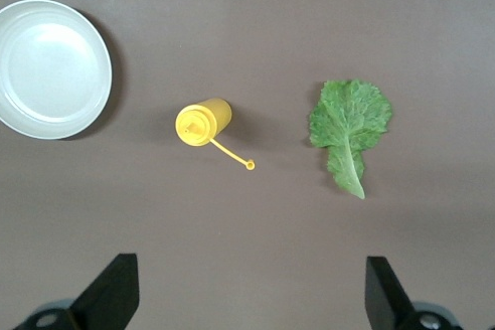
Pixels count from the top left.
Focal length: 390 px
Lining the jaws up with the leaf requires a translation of 11.6 cm right and 2.4 cm up.
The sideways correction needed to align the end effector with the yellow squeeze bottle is 7.5 cm left.
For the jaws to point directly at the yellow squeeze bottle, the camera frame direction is up.
